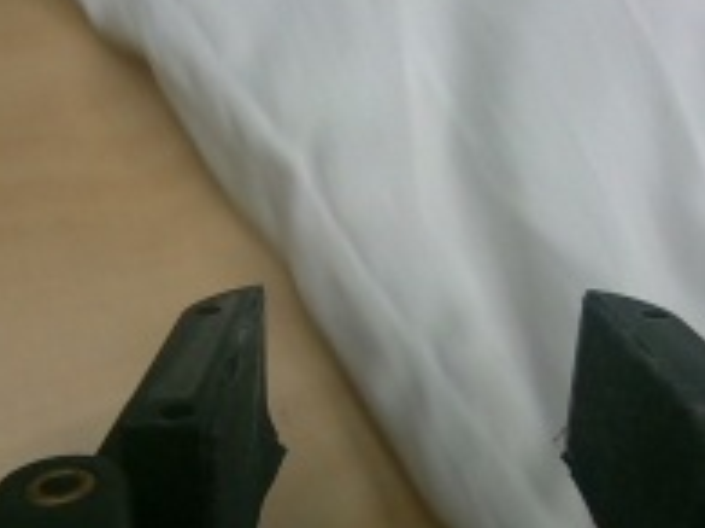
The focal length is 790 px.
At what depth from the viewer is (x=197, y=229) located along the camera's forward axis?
17.7 centimetres

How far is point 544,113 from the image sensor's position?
0.20m

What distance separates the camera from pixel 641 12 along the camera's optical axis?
219 mm

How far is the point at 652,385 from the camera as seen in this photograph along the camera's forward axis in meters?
0.08

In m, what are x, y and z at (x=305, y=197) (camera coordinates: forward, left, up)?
(0.178, 0.010, 0.015)

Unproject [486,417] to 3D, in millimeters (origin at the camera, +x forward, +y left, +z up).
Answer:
(152, -26, -30)

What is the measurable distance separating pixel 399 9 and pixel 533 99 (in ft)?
0.16

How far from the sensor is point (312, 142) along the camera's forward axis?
0.618ft

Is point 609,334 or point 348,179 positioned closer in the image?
point 609,334

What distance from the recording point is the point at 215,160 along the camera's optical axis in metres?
0.19

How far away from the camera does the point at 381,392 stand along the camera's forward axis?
154 mm

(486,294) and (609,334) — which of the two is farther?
(486,294)

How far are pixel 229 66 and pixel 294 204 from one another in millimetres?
46

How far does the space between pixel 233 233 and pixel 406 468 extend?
0.215ft

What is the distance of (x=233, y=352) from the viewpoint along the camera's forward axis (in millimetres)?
90

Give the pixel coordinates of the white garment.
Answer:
(670, 128)

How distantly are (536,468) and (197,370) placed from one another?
0.08m

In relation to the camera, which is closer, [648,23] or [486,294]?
[486,294]
